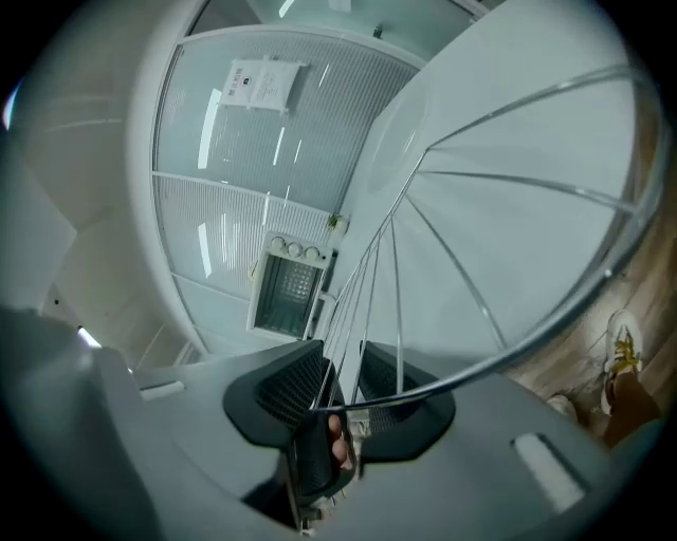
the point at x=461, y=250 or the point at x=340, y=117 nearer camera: The point at x=461, y=250
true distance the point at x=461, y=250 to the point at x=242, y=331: 236.6 centimetres
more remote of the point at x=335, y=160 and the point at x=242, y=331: The point at x=242, y=331
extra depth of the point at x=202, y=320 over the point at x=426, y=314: 165.9 centimetres
